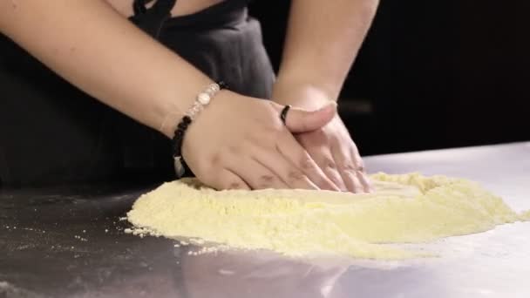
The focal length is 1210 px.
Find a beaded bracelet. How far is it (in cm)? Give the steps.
Pixel: (188, 120)
Endpoints: (175, 172), (211, 84)
Size in pixels = sqrt((211 - 175)**2 + (172 - 84)**2) = 95 px
Real size ~ 8.0 cm
Depth = focal length * real size / size in pixels = 1210 * 8.0 / 95 = 101.9 cm
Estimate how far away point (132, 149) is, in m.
1.185
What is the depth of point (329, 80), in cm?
116.5
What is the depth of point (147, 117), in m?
1.039
